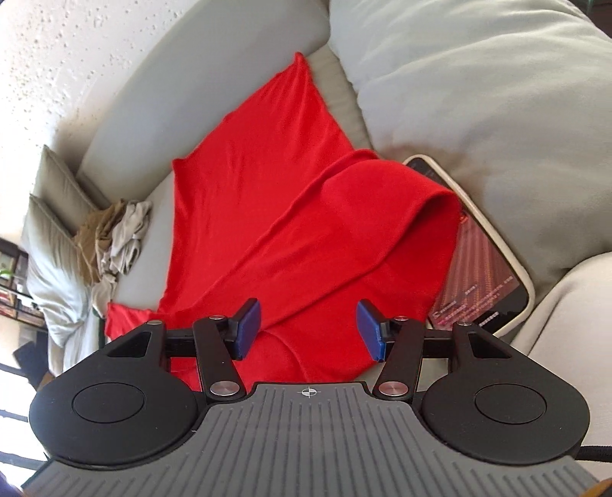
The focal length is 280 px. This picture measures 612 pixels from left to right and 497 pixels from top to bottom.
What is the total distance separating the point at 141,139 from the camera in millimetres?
619

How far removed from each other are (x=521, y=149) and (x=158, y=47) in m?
0.693

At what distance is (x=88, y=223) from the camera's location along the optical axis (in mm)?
725

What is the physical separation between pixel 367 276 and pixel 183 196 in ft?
1.429

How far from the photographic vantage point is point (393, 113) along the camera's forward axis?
0.832 ft

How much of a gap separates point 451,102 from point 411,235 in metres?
0.116

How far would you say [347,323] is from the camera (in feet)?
0.720

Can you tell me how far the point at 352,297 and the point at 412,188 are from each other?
96 mm

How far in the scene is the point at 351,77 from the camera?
13.85 inches

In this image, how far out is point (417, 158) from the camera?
8.94 inches

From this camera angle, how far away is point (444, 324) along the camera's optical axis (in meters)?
0.177

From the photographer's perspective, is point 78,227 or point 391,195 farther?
point 78,227

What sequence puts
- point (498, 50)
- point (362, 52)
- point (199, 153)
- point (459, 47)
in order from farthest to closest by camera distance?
point (199, 153)
point (362, 52)
point (459, 47)
point (498, 50)

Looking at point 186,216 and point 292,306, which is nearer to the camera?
point 292,306

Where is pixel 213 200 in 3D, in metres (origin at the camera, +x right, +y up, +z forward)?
(-0.165, 0.071, 0.451)

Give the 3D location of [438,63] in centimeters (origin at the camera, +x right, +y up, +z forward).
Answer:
(11.2, 16.2, 20.2)

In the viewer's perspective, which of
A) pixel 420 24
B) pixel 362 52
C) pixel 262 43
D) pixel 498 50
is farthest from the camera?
pixel 262 43

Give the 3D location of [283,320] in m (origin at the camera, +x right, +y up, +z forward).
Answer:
(-0.027, -0.070, 0.253)

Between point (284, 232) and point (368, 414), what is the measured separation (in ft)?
0.866

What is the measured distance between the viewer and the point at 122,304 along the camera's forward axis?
1.889 feet

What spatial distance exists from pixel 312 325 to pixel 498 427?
0.200 metres

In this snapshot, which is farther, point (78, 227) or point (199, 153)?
point (78, 227)

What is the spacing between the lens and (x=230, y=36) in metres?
0.443
